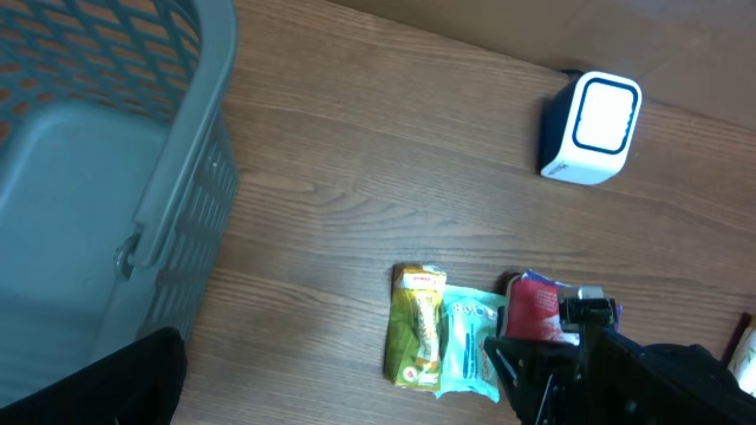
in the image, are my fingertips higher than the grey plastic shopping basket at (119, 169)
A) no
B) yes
A) no
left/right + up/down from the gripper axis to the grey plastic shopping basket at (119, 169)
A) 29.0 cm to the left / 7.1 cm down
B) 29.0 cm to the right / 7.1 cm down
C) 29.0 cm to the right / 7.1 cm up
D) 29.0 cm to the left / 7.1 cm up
A) 29.0 cm to the left / 7.1 cm down
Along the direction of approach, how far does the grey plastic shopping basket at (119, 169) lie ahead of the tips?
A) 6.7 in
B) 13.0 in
B) 13.0 in
